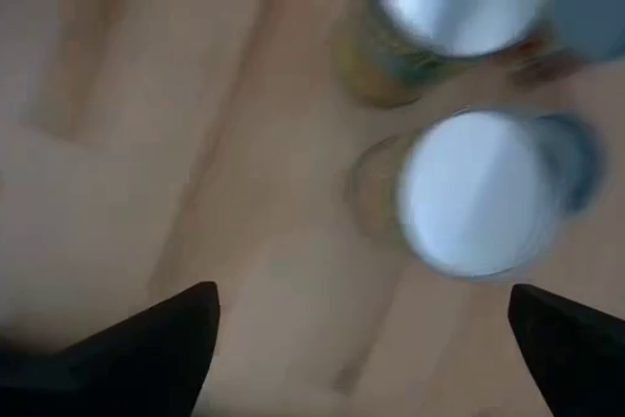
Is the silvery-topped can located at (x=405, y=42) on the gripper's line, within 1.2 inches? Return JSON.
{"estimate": false}
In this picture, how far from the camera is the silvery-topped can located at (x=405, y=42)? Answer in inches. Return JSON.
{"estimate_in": 6.0}
